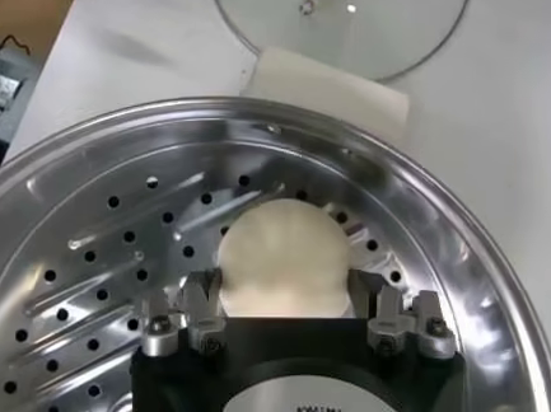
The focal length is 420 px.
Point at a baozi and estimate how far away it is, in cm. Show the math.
Pixel: (283, 256)
Endpoints: (218, 258), (350, 258)
Apparent size = 350 - 218 = 132 px
Actual size: about 7.3 cm
Distance from the camera = focal length * actual size / apparent size = 420 * 7.3 / 132 = 23.2 cm
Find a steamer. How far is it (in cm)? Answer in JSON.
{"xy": [449, 237], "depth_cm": 20.1}
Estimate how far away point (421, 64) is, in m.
0.427
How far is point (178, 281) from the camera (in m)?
0.237
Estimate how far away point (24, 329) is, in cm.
23.4
